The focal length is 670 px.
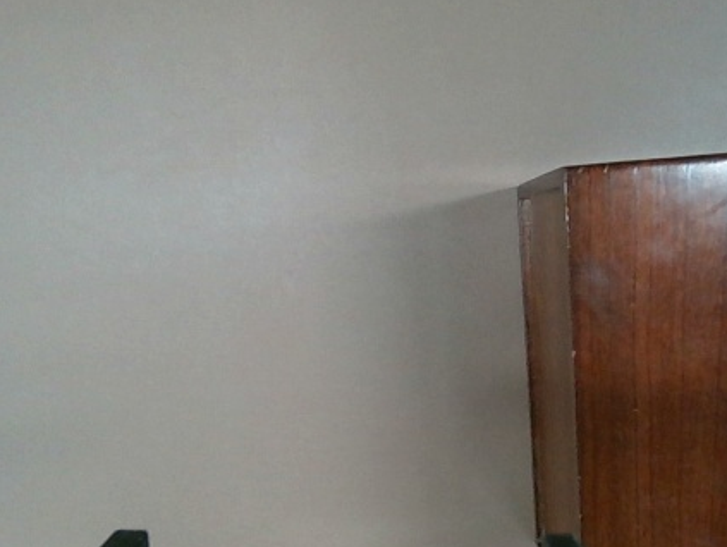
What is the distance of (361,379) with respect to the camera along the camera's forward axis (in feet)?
2.07

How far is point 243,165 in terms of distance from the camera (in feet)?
2.06

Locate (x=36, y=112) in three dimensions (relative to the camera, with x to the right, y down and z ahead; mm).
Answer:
(-305, -149, 642)

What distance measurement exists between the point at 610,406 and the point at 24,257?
0.55 m

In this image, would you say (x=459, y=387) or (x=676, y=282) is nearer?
(x=676, y=282)

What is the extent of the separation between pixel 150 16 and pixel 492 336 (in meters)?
0.43

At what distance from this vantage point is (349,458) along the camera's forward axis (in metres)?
0.64

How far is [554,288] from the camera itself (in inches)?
17.89

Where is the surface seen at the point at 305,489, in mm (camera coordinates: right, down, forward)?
(-57, 212, 643)

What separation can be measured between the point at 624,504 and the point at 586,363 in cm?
9.4

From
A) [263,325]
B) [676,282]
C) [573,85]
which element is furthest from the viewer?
[263,325]

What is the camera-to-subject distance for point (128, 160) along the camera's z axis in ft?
2.09

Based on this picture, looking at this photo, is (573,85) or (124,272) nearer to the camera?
(573,85)

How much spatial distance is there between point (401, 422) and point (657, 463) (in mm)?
273

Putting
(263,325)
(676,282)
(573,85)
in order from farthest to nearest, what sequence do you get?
(263,325), (573,85), (676,282)

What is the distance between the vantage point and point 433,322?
2.034 feet

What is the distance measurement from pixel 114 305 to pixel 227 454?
0.596 feet

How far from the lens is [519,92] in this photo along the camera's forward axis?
599 millimetres

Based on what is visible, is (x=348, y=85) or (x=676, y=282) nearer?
(x=676, y=282)

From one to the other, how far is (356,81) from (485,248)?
0.624 feet

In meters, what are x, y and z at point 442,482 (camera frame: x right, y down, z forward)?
(0.076, 0.202, 0.629)

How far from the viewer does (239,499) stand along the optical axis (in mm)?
650

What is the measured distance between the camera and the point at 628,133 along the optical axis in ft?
1.94
